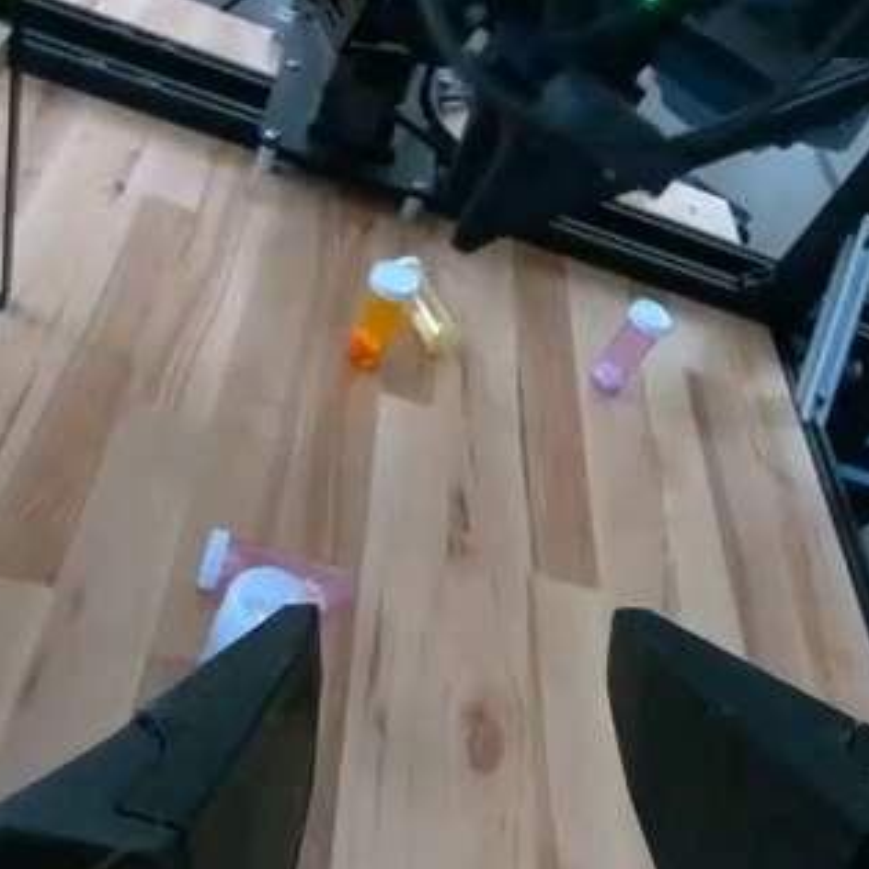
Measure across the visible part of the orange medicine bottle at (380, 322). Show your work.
True span: about 6.5 cm
Edges: (367, 367), (401, 259)
Apparent span = sqrt((401 - 367)^2 + (367 - 259)^2) = 113 px
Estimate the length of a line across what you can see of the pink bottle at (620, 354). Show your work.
True span: about 6.4 cm
Edges: (597, 384), (660, 304)
Apparent span = sqrt((660 - 597)^2 + (384 - 304)^2) = 102 px
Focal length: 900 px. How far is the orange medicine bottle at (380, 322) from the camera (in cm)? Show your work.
Distance from the camera = focal length * true span / apparent span = 900 * 6.5 / 113 = 51.8 cm
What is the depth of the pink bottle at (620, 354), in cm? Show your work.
Distance from the camera = focal length * true span / apparent span = 900 * 6.4 / 102 = 56.5 cm
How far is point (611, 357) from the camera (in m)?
0.57
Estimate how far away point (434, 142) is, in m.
0.64
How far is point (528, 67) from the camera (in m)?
0.33
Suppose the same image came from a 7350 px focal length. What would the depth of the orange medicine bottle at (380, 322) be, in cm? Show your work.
Distance from the camera = focal length * true span / apparent span = 7350 * 6.5 / 113 = 422.8 cm
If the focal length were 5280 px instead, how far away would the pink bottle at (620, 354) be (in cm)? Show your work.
Distance from the camera = focal length * true span / apparent span = 5280 * 6.4 / 102 = 331.3 cm
